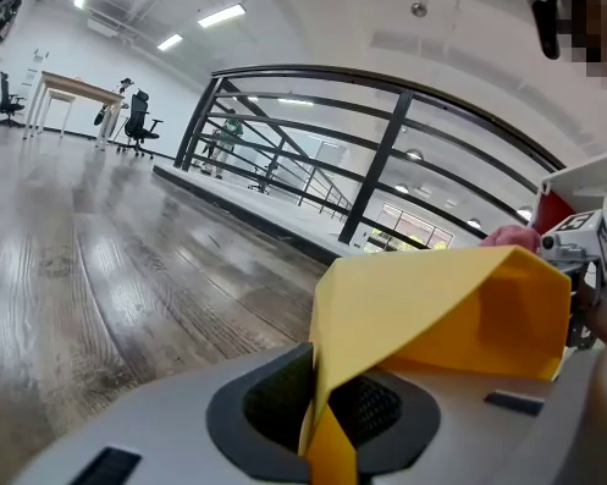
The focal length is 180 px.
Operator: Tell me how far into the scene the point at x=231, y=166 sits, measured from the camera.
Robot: about 113.6cm
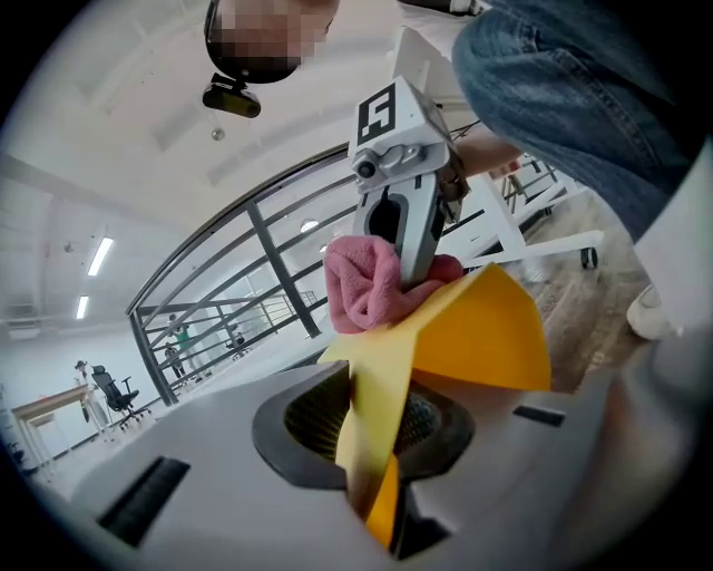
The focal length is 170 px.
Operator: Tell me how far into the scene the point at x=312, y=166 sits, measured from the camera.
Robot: about 84.9cm
